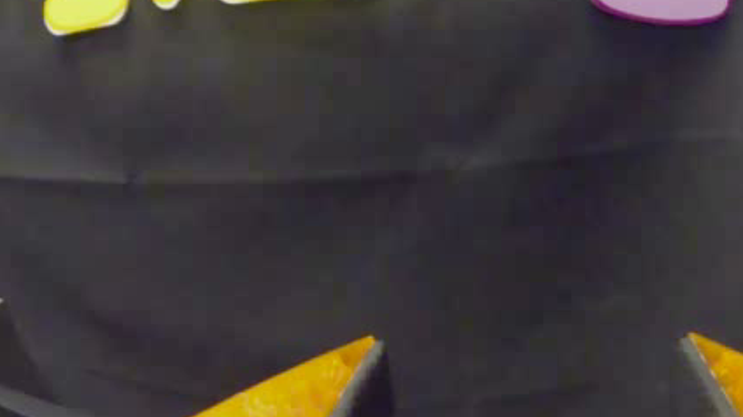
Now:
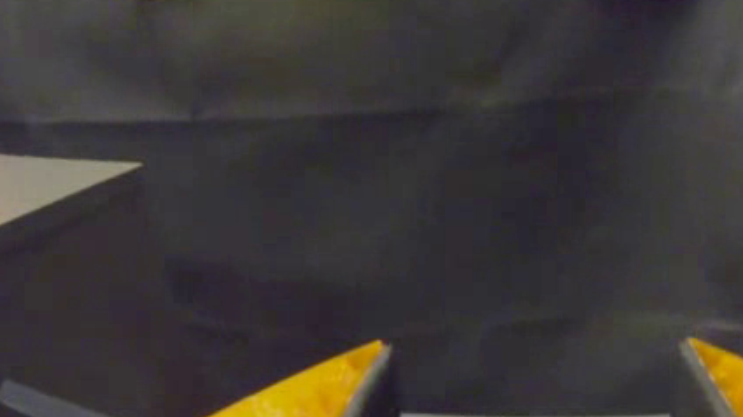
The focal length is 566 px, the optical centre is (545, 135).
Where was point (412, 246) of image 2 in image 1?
[391, 328]
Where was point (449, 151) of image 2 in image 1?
[428, 223]
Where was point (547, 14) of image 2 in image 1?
[546, 52]
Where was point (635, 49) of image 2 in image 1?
[654, 92]
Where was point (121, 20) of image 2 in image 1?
[47, 64]
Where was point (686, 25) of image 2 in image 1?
[715, 61]
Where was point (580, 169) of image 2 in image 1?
[589, 240]
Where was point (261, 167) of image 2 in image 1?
[211, 238]
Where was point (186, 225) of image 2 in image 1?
[138, 296]
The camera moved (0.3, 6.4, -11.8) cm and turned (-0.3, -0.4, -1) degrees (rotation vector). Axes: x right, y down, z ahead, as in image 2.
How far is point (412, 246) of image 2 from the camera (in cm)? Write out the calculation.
In image 1: (391, 328)
Lens distortion: too large to triangulate
Depth by eye ~ 63.0 cm
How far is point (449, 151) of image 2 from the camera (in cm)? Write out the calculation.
In image 1: (428, 223)
Lens distortion: too large to triangulate
Depth by eye ~ 60.4 cm
